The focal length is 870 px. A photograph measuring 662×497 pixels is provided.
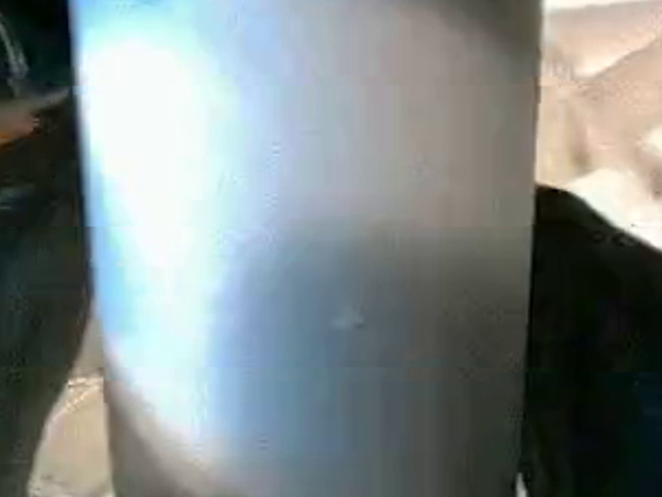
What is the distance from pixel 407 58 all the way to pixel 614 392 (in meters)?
0.033

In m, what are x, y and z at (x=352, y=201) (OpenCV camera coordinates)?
(0.002, -0.004, 0.068)

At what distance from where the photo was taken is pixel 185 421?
0.254 ft

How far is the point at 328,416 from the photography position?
2.93 inches

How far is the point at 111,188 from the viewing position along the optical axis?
0.075 meters

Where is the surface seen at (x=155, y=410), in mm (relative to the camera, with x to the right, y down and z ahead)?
(-16, 14, 79)

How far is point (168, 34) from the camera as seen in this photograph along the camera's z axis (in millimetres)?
66

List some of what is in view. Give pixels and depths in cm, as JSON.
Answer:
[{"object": "leg", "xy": [306, 291], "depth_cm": 7.1}]

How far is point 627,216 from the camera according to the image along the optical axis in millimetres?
360

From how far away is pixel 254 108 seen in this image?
6.6 centimetres

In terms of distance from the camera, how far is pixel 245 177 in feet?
0.225

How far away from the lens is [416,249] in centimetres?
7.1
